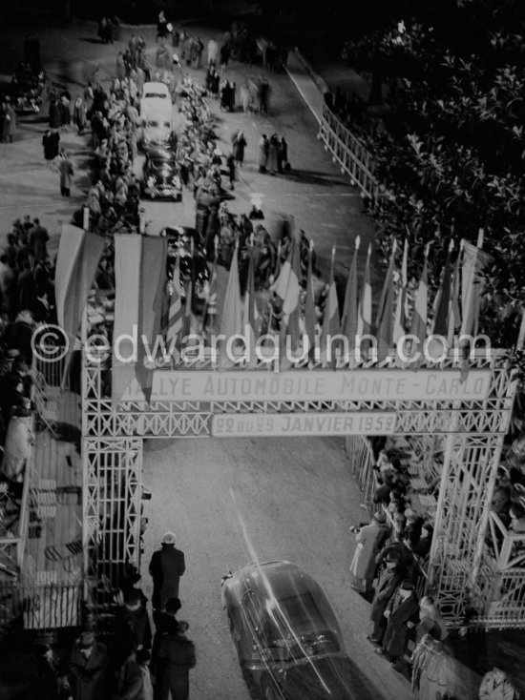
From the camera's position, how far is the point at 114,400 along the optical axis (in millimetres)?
13008

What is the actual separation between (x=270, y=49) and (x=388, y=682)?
36154mm

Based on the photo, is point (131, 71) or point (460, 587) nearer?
point (460, 587)

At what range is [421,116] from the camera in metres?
24.7

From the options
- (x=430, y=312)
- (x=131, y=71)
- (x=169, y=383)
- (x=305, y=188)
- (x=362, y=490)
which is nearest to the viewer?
(x=169, y=383)

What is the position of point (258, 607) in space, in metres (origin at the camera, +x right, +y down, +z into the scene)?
(-0.06, 3.72, 13.59)

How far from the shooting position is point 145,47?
44.8 meters

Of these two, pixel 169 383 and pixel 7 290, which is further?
pixel 7 290

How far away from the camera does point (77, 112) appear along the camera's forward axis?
35656 millimetres

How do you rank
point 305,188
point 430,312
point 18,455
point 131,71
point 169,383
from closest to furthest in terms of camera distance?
point 169,383
point 18,455
point 430,312
point 305,188
point 131,71

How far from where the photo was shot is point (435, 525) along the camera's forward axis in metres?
14.9

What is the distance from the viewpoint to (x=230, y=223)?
2612 cm

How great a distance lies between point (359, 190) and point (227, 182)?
15.6 ft

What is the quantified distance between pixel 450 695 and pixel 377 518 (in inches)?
128

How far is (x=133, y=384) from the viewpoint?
42.9ft

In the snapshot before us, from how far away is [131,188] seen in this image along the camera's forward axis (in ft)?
92.8

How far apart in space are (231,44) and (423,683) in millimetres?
37785

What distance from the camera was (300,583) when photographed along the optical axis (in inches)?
554

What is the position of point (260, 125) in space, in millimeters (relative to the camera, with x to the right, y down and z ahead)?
(-98, -9226, 38594)

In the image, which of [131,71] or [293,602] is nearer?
[293,602]

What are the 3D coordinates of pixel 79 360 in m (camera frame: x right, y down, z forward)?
(-3.94, 0.24, 20.28)

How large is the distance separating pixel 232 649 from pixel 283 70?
118 feet

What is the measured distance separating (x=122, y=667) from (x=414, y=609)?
15.1ft
